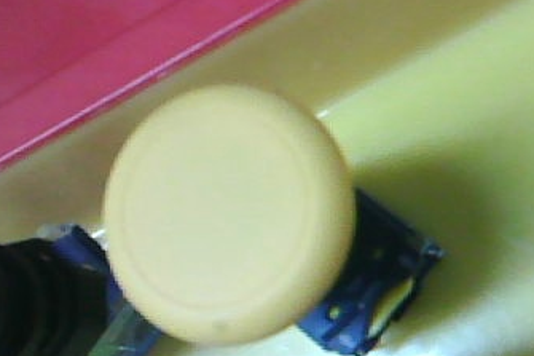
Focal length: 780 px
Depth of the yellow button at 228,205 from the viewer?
~4.4 inches
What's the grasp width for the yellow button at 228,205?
~1.5 inches
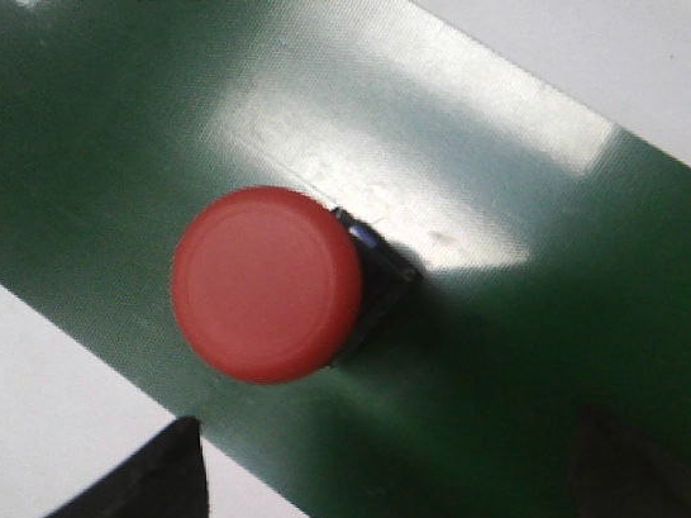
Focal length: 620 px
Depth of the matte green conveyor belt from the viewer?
~7.0 inches
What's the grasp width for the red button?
~1.2 inches
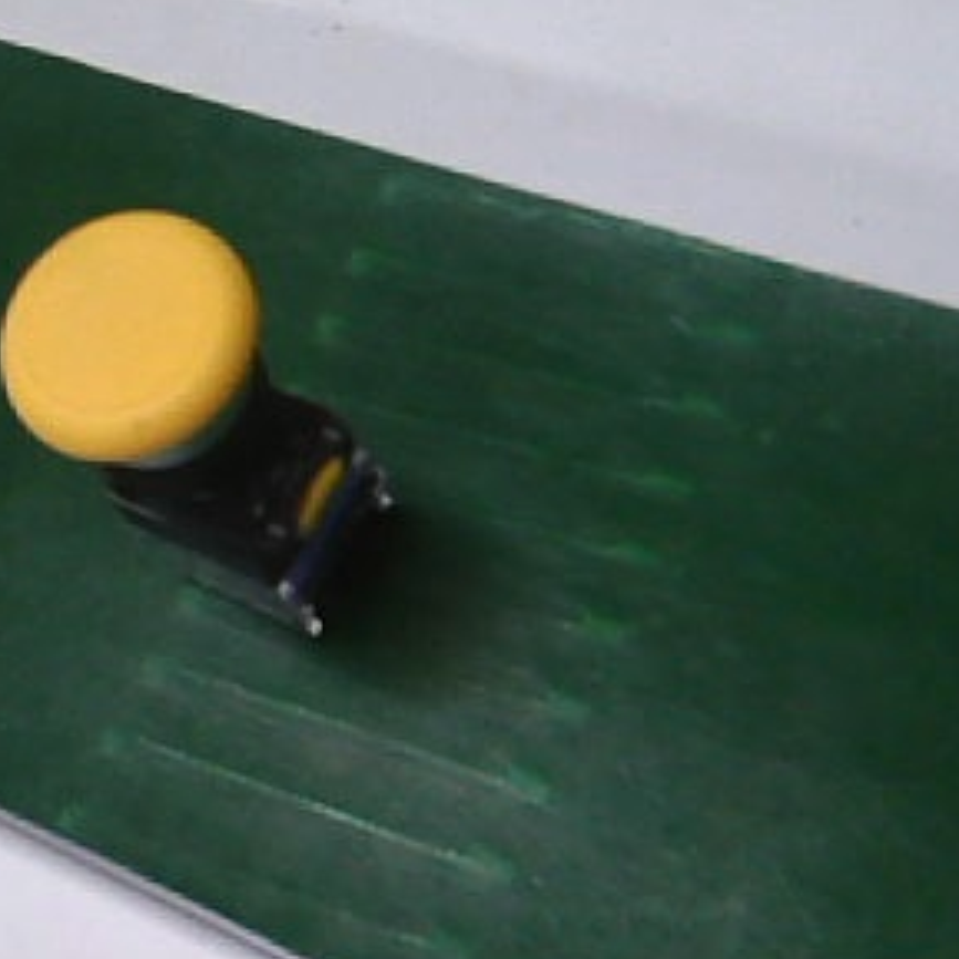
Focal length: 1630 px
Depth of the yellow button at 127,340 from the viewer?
~8.8 inches
